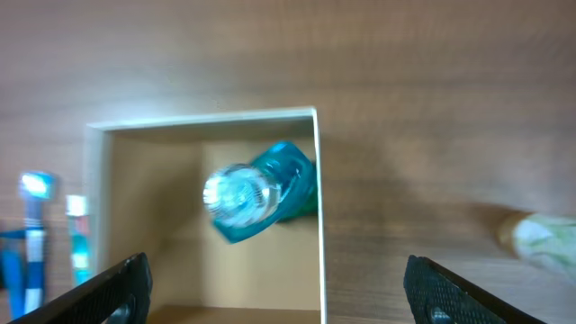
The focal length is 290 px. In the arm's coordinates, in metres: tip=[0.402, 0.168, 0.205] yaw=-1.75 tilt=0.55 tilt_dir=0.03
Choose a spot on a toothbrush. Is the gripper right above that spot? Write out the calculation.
Toothbrush: pixel (37, 181)
Where the gripper would land: (311, 215)
Error right in the image ≈ -0.341 m
Error up in the image ≈ 0.036 m
Image right, in the arm's axes = (cos(yaw), sin(yaw)) = (cos(-1.75), sin(-1.75)) = (-0.178, -0.984)
Image up, in the arm's axes = (-sin(yaw), cos(yaw)) = (0.984, -0.178)
Move = error right × image right + error up × image up = -0.341 × (-0.178, -0.984) + 0.036 × (0.984, -0.178) = (0.096, 0.329) m
Goal = tip + move = (0.402, 0.168) + (0.096, 0.329) = (0.498, 0.497) m
Distance to move = √(0.096² + 0.329²) = 0.343 m
Lined up (within 0.02 m)? 0.343 ≥ 0.02, so no
